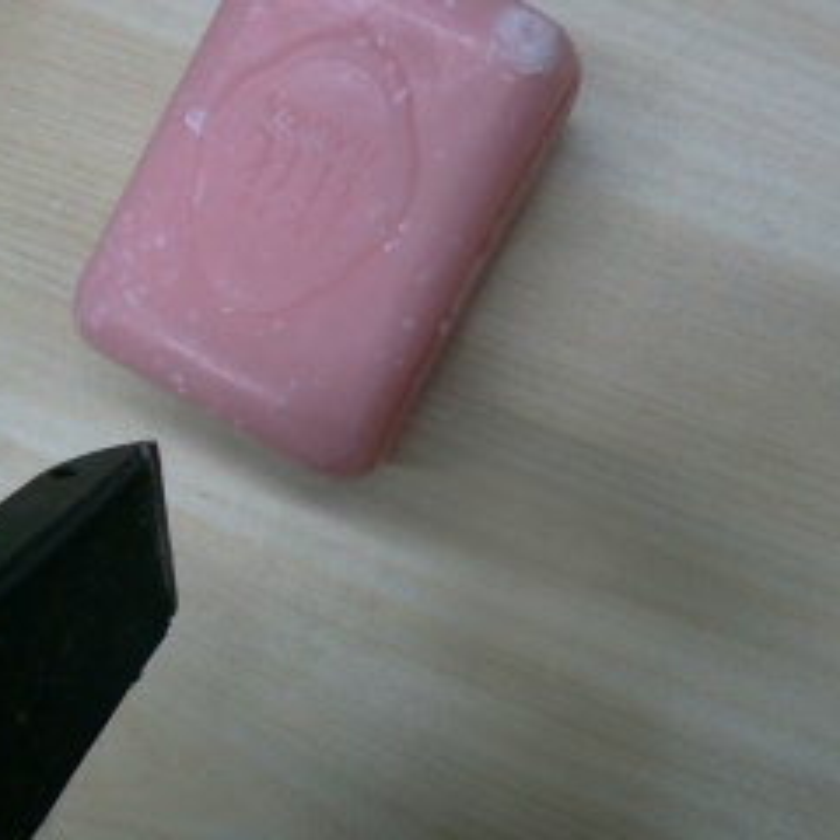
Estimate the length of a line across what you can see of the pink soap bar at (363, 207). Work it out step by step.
Physical size ≈ 5.3 cm
Edges: (172, 105), (480, 270)
Size in the image = √((480 - 172)² + (270 - 105)²) = 349 px
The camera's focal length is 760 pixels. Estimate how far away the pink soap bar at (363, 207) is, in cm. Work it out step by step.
Depth = focal length · physical size / size in the image = 760 · 5.3 / 349 = 11.5 cm
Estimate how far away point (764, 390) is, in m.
0.14
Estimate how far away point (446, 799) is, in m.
0.14
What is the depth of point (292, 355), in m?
0.11
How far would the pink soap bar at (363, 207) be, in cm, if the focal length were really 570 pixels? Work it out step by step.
Depth = focal length · physical size / size in the image = 570 · 5.3 / 349 = 8.7 cm
